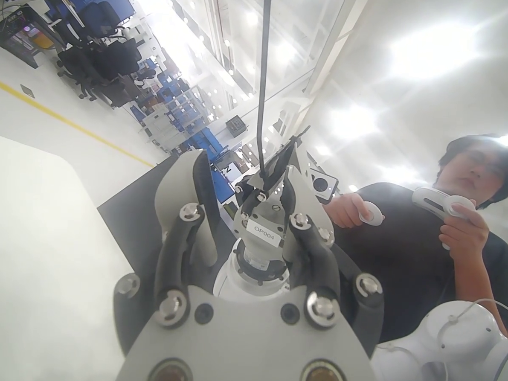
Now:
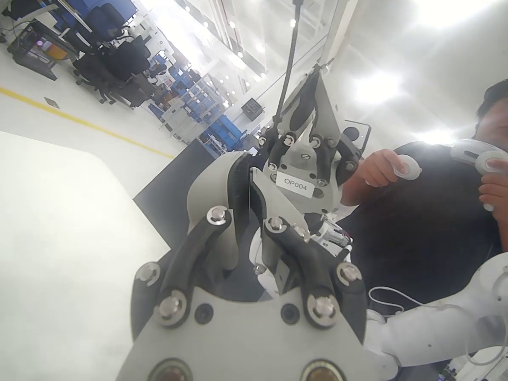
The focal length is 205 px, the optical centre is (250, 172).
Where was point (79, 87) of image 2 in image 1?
[60, 79]
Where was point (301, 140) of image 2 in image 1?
[273, 195]
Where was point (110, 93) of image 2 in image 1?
[92, 90]
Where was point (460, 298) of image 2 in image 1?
[408, 341]
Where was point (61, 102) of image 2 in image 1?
[38, 92]
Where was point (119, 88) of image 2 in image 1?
[102, 86]
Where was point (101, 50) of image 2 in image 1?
[90, 45]
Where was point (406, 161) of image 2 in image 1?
[371, 209]
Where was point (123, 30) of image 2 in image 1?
[117, 30]
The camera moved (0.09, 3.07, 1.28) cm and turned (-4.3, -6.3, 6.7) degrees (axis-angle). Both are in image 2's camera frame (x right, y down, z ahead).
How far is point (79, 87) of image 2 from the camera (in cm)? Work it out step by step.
Same point in image 1: (60, 79)
Lens distortion: too large to triangulate
Estimated depth: about 260.6 cm
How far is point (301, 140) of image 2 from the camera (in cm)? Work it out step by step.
Same point in image 1: (273, 195)
Lens distortion: small
With the camera's turn undone = (273, 195) rotated by (4.3, 6.3, -6.7) degrees = (298, 176)
Shift in y = 176 - 140 = 36 px
Pixels from centre = 176 - 172 = 4 px
Depth = (focal length * move down - pixels from centre * move ahead) / shift = (205 * 3.07 - 4 * 1.28) / 36 = (629.35 - 5.12) / 36 = 624.23 / 36 = 17.3 cm
